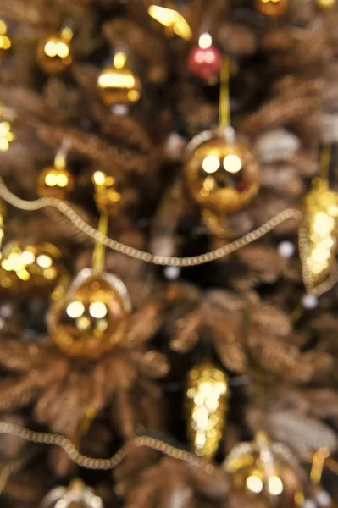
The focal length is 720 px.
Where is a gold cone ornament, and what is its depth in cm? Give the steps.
Location: (206, 408)
Edge pixels: (205, 458), (207, 361)
Span in pixels = sqrt((207 - 205)**2 + (458 - 361)**2) = 97 px
Physical span ~ 9.8 cm
Depth = focal length * physical span / span in pixels = 720 * 9.8 / 97 = 72.7 cm
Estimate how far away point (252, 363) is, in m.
0.796
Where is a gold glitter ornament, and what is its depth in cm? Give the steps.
Location: (221, 172)
Edge pixels: (208, 130), (232, 212)
Span in pixels = sqrt((232 - 208)**2 + (212 - 130)**2) = 85 px
Physical span ~ 8.1 cm
Depth = focal length * physical span / span in pixels = 720 * 8.1 / 85 = 68.6 cm
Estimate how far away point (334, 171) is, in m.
0.884
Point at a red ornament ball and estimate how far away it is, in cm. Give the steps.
Location: (205, 63)
Edge pixels: (194, 47), (216, 77)
Span in pixels = sqrt((216 - 194)**2 + (77 - 47)**2) = 37 px
Physical span ~ 3.6 cm
Depth = focal length * physical span / span in pixels = 720 * 3.6 / 37 = 70.1 cm
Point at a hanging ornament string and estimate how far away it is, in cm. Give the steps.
Location: (224, 93)
Edge pixels: (224, 126), (225, 56)
Span in pixels = sqrt((225 - 224)**2 + (126 - 56)**2) = 70 px
Physical span ~ 7.2 cm
Depth = focal length * physical span / span in pixels = 720 * 7.2 / 70 = 74.1 cm
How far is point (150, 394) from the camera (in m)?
0.776
